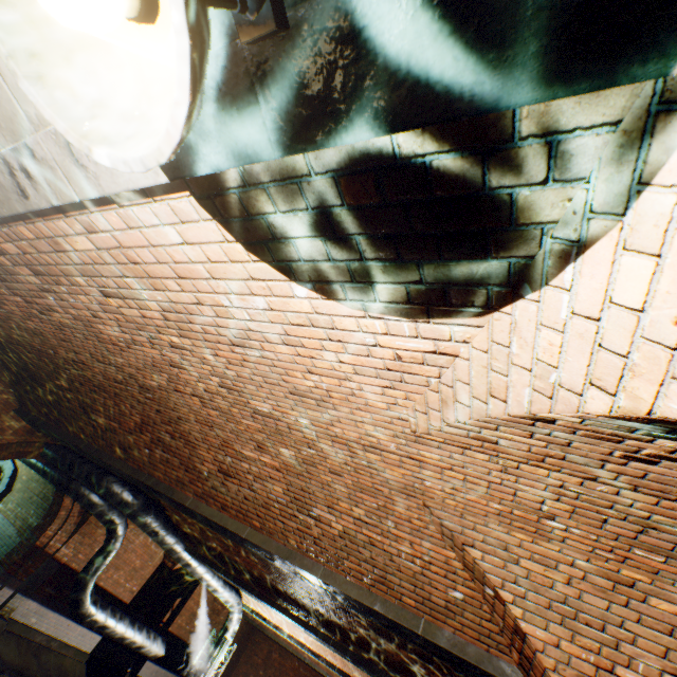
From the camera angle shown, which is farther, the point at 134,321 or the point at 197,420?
the point at 197,420

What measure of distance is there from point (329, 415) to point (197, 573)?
11.6 meters

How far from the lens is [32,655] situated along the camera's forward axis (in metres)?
10.4

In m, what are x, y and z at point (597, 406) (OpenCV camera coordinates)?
(0.87, 0.23, 1.14)

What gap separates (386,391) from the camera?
211 centimetres

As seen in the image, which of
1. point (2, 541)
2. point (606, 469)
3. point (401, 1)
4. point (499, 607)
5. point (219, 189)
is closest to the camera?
point (401, 1)

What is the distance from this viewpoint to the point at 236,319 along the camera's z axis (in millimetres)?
2250

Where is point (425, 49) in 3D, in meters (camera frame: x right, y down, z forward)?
(0.18, -0.60, 0.71)

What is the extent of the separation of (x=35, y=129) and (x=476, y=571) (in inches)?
156

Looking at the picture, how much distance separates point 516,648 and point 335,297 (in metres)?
3.48

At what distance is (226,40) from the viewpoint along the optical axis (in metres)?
0.88

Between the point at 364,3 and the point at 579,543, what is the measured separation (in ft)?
9.56

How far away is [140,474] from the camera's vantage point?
20.0ft

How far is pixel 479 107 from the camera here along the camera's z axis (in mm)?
724

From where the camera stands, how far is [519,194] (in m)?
0.95

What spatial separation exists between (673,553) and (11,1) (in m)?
3.25

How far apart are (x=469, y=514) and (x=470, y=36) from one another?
9.26ft

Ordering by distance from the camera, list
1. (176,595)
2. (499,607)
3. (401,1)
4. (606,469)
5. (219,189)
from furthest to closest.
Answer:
(176,595)
(499,607)
(606,469)
(219,189)
(401,1)

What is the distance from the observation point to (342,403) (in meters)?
2.46

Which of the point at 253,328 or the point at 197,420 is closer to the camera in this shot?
the point at 253,328

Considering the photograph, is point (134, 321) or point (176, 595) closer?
point (134, 321)

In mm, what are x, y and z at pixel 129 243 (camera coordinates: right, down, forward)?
(-1265, -573, 2049)

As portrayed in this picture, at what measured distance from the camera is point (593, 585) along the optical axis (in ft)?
7.42
